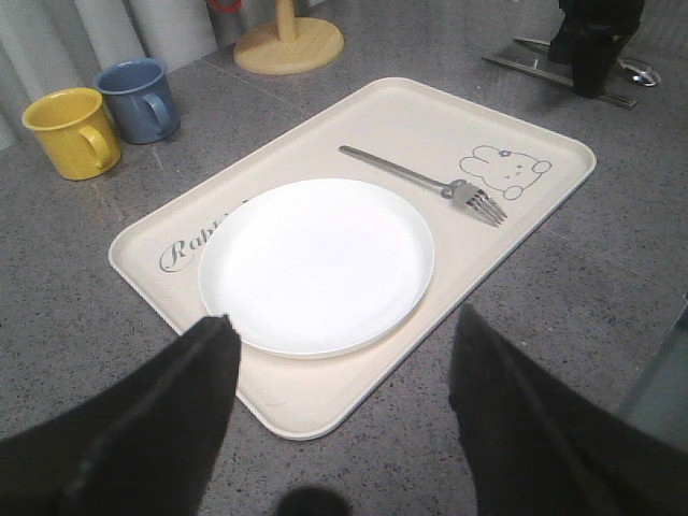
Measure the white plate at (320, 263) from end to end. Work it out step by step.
Actual span ≈ 18.4 cm
Opposite edges: (200, 268), (432, 268)
Span in the image = 432 - 200 = 232 px
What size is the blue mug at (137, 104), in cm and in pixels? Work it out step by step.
Actual span ≈ 9.0 cm
Opposite edges: (126, 62), (147, 142)
Span in the image = √((147 - 126)² + (142 - 62)²) = 83 px
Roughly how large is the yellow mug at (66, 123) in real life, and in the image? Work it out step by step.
Actual span ≈ 9.1 cm
Opposite edges: (56, 93), (86, 178)
Span in the image = √((86 - 56)² + (178 - 93)²) = 90 px
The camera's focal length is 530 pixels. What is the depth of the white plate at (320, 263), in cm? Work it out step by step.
Depth = focal length · actual span / span in the image = 530 · 18.4 / 232 = 42.0 cm
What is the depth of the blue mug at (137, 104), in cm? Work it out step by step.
Depth = focal length · actual span / span in the image = 530 · 9.0 / 83 = 57.5 cm
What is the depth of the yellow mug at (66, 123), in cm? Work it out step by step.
Depth = focal length · actual span / span in the image = 530 · 9.1 / 90 = 53.6 cm
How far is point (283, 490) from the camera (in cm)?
30.9
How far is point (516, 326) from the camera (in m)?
0.374
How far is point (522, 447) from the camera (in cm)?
8.6
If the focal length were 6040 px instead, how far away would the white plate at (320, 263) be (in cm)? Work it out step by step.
Depth = focal length · actual span / span in the image = 6040 · 18.4 / 232 = 479.0 cm
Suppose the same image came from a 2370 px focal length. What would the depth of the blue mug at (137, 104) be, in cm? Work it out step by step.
Depth = focal length · actual span / span in the image = 2370 · 9.0 / 83 = 257.0 cm
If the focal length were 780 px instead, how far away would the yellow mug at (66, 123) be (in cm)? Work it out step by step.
Depth = focal length · actual span / span in the image = 780 · 9.1 / 90 = 78.9 cm
